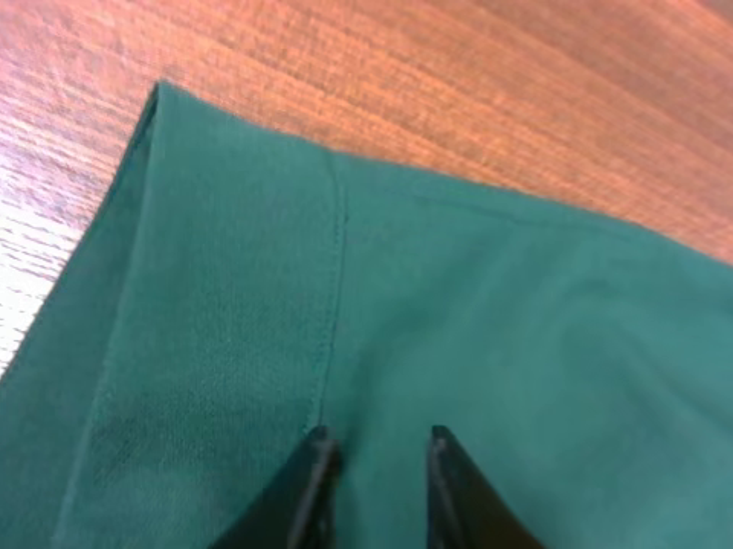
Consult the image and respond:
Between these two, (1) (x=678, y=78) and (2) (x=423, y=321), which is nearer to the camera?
(2) (x=423, y=321)

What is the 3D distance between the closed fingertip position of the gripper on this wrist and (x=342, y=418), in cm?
2.6

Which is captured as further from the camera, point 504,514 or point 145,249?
point 145,249

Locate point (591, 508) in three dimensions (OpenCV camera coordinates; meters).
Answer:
(0.063, 0.066, 0.135)

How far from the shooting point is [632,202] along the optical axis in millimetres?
181

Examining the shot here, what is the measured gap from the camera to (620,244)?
16.9 cm

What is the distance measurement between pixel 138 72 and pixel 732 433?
21.4cm

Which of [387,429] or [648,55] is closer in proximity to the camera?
[387,429]

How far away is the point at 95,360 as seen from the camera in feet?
0.350

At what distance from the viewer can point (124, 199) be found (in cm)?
12.1

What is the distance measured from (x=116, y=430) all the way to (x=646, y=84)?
9.18 inches

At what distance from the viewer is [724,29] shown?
248 millimetres

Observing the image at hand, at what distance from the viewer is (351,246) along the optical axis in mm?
136

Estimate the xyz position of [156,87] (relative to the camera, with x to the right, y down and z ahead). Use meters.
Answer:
(-0.056, -0.050, 0.134)

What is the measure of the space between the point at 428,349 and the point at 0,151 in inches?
4.46

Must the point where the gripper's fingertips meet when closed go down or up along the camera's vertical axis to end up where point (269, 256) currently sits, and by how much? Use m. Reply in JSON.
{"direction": "up", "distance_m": 0.038}

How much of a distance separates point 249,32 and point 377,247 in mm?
77

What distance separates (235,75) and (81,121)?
0.043 meters

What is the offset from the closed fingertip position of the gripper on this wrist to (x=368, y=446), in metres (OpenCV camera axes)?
(-0.002, 0.007, 0.024)

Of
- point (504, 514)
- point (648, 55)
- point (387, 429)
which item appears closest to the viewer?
point (504, 514)

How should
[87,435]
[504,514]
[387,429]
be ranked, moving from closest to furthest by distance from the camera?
[504,514]
[87,435]
[387,429]

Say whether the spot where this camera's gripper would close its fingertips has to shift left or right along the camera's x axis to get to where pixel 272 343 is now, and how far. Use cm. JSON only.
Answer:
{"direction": "left", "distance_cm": 2.5}

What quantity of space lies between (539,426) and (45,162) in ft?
0.474

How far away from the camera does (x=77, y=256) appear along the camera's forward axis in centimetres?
11.3

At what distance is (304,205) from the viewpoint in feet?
0.443

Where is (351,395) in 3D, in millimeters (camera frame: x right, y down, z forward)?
(-3, 30, 122)

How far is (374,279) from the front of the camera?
134 millimetres
